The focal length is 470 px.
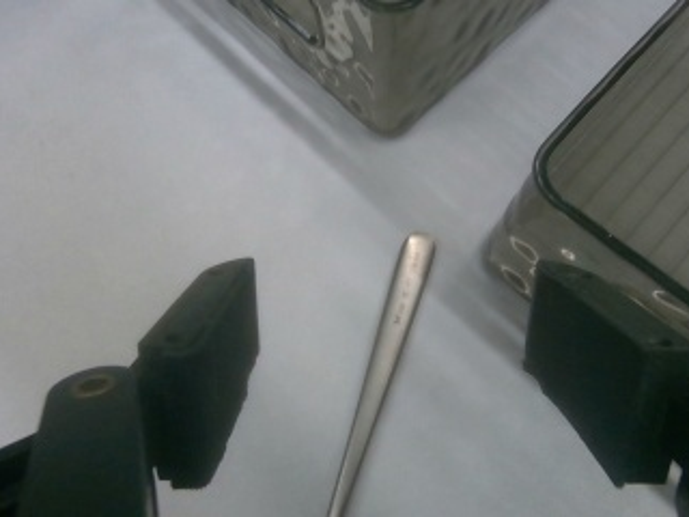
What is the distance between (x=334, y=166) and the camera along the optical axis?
0.199m

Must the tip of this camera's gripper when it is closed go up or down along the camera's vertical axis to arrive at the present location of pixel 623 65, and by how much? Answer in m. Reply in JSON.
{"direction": "up", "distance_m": 0.056}

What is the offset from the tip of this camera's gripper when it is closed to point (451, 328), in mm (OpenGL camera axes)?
(31, -20, -68)

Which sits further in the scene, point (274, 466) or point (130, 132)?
point (130, 132)

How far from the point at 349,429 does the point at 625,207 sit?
0.139 m

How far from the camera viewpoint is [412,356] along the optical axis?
0.587ft

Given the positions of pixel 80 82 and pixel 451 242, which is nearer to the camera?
pixel 451 242

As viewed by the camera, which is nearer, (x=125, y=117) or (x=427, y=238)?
(x=427, y=238)

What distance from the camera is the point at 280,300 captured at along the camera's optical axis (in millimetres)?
188

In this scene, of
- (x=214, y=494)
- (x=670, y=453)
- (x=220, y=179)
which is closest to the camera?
(x=670, y=453)

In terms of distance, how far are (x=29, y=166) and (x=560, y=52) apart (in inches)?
9.55

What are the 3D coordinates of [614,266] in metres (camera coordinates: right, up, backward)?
(0.064, -0.002, -0.110)

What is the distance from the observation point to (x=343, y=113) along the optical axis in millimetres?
205

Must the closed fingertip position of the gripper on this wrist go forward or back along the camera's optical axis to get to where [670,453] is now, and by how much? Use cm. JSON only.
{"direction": "back", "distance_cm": 4.4}

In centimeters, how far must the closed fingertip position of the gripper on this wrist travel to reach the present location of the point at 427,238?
8.1

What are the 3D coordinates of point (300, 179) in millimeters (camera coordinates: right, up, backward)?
(-19, 33, -199)

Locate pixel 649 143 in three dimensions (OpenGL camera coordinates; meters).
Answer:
(0.126, 0.048, -0.190)

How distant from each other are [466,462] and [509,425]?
21 mm

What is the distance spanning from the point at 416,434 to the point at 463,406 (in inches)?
0.80

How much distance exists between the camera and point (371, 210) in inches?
7.63

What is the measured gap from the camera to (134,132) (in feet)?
0.692

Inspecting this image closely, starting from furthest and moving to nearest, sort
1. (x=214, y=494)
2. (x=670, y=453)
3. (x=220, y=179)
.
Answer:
(x=220, y=179)
(x=214, y=494)
(x=670, y=453)

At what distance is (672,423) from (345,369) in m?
0.124

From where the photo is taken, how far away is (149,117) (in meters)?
0.212

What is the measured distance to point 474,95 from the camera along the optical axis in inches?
7.96

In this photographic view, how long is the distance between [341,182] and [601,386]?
141mm

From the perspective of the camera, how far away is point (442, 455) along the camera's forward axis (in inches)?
6.69
